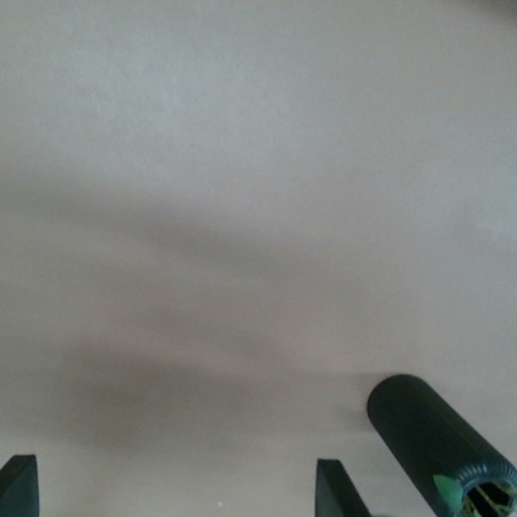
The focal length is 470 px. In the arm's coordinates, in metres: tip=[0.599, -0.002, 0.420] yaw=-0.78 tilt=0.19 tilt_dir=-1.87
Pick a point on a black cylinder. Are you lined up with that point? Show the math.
Black cylinder: pixel (435, 446)
Where the gripper would land: (168, 248)
Gap right in the image ≈ 0.279 m
Gap up in the image ≈ -0.199 m
Image right, in the arm's axes = (cos(yaw), sin(yaw)) = (cos(-0.78), sin(-0.78)) = (0.711, -0.703)
Image up, in the arm's axes = (-sin(yaw), cos(yaw)) = (0.703, 0.711)
Move = gap right · image right + gap up · image up = 0.279 · (0.711, -0.703) + (-0.199) · (0.703, 0.711) = (0.058, -0.338) m
Goal = tip + move = (0.599, -0.002) + (0.058, -0.338) = (0.657, -0.340) m
Length of the move = √(0.058² + (-0.338)²) = 0.343 m
Lined up (within 0.02 m)? 0.343 ≥ 0.02, so no
